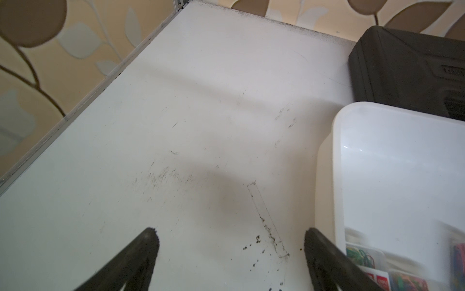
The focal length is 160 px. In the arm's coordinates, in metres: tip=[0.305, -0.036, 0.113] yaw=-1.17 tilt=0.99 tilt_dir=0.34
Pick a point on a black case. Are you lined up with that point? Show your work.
Black case: pixel (407, 68)
Where the gripper would land if lowered vertically: (224, 240)
Offset right in the image ≈ 0.257 m
Offset up in the image ≈ 0.202 m
Image right, in the arm's axes = (cos(yaw), sin(yaw)) = (cos(-1.17), sin(-1.17)) = (0.390, -0.921)
Image up, in the arm's axes = (-sin(yaw), cos(yaw)) = (0.921, 0.390)
Move = offset right × image right + offset up × image up = 0.257 × (0.390, -0.921) + 0.202 × (0.921, 0.390) = (0.286, -0.158) m
New position = tip + move = (0.305, -0.036) + (0.286, -0.158) = (0.591, -0.194) m
Distance to move = √(0.286² + (-0.158)²) = 0.327 m
Lined up (within 0.02 m)? 0.327 ≥ 0.02, so no
